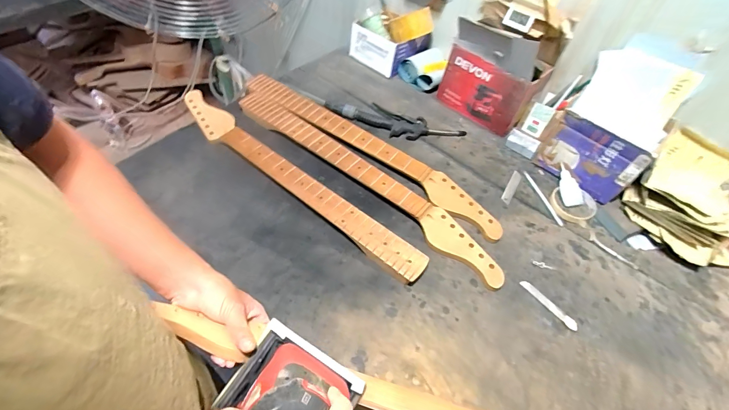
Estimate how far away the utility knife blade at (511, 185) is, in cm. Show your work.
Edge pixels: (519, 172), (504, 202)
True size across the view ≈ 7.1 cm
Size in the image = √((519 - 504)² + (202 - 172)²) = 34 px
Focal length ≈ 350 px
Depth = focal length · true size / size in the image = 350 · 7.1 / 34 = 73.1 cm
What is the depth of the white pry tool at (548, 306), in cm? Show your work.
Edge pixels: (523, 281), (577, 330)
True size across the view ≈ 12.2 cm
Size in the image = √((577 - 523)² + (330 - 281)²) = 73 px
Depth = focal length · true size / size in the image = 350 · 12.2 / 73 = 58.5 cm
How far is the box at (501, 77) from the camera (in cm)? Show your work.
Edge pixels: (449, 57), (543, 87)
True size across the view ≈ 22.3 cm
Size in the image = √((543 - 449)² + (87 - 57)²) = 99 px
Depth = focal length · true size / size in the image = 350 · 22.3 / 99 = 78.8 cm
